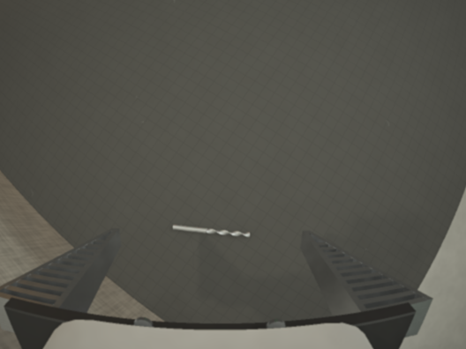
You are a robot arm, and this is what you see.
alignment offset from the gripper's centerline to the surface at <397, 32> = 19.6 cm right; 14.8 cm up
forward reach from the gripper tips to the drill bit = 8.7 cm
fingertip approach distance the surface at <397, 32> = 14.4 cm
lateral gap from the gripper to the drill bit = 0.2 cm left
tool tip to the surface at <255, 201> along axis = 9.5 cm
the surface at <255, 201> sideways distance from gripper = 3.6 cm right
